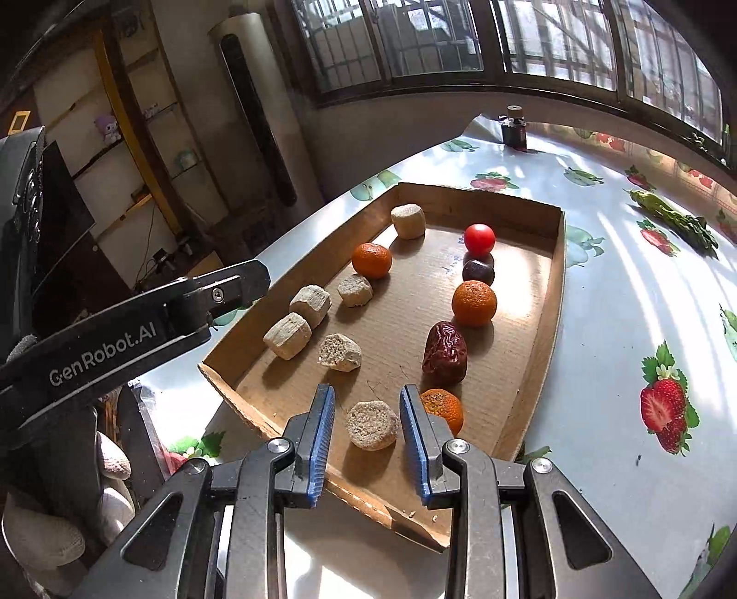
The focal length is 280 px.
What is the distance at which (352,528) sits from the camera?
12.4cm

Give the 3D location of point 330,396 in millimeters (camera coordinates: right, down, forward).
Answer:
(-14, 32, 112)

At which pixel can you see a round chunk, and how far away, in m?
(372, 425), 0.144 m

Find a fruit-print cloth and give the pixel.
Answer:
[645, 323]

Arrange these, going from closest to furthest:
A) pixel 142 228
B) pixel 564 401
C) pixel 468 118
pixel 564 401 → pixel 468 118 → pixel 142 228

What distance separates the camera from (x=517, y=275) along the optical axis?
0.217 meters

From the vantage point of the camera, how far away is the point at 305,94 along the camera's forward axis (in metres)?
1.474

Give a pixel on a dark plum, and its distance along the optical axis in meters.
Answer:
[478, 272], 0.203 meters

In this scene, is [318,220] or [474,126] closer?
[318,220]

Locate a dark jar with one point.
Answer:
(514, 127)

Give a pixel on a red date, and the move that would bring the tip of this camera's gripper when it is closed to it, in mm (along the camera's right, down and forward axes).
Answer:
(445, 354), offset (45, -16, 26)

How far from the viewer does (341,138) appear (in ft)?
5.045

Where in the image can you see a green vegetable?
(673, 219)

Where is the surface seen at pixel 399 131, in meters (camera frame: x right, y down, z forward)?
(0.191, -1.006, 1.278)

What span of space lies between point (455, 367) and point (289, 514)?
132mm

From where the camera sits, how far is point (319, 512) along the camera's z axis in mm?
134

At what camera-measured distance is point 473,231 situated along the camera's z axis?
22.9 centimetres

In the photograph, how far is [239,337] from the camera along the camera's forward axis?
210 millimetres

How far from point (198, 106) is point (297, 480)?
2002 mm

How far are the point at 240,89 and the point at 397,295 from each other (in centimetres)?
183.1

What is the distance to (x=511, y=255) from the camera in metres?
0.235

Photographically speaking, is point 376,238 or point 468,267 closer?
point 468,267

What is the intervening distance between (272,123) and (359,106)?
53.8 cm
